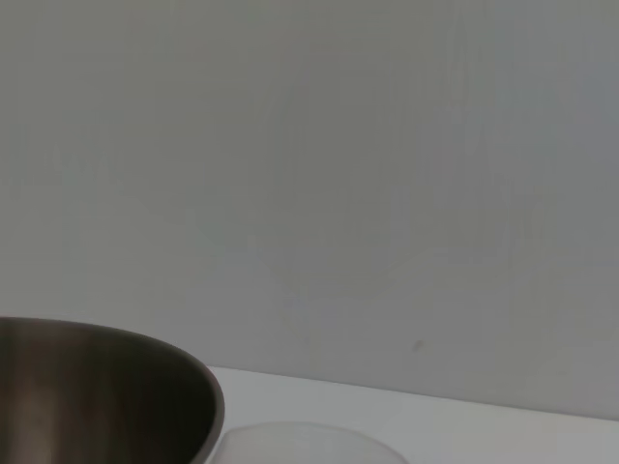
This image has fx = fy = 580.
The point at (x=604, y=409) is less than 20 cm from camera, true? Yes or no?
Answer:
no
The point at (x=420, y=195) — depth, in centimetres? Digits only.
Answer:
42.1
Check: the point at (x=139, y=42) nearer than 60 cm to camera? Yes or no?
Answer:
yes
